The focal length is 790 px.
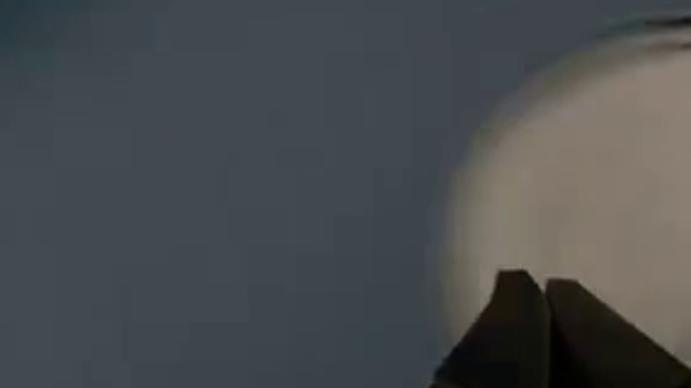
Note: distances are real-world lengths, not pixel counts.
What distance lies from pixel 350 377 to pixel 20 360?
0.080 metres

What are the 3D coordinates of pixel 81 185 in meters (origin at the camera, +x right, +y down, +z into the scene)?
(-0.063, -0.002, 0.205)

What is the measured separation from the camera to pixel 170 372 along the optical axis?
184 millimetres

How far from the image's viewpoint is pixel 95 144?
20.7 cm

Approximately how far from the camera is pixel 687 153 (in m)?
0.152

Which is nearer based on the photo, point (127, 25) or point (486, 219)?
point (486, 219)

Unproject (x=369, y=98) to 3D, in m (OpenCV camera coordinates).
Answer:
(0.006, -0.022, 0.183)

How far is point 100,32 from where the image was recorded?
8.51 inches

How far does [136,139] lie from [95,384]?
0.191 ft

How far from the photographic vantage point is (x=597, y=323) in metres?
0.087

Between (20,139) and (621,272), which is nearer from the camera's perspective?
(621,272)

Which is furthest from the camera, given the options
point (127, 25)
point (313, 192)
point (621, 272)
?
point (127, 25)

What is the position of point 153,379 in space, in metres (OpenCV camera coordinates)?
(-0.041, 0.041, 0.185)

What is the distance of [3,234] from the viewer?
20.8 cm

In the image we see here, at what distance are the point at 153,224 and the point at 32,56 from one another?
0.062 metres

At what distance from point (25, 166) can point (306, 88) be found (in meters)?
0.075

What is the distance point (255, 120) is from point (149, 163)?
0.029 m

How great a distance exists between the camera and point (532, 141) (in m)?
0.165

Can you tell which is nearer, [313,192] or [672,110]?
[672,110]

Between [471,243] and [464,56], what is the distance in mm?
44

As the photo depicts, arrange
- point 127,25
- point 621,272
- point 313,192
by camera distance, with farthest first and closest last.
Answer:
point 127,25 → point 313,192 → point 621,272

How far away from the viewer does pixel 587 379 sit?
0.075 metres

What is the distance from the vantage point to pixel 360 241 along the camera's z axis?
0.175 meters
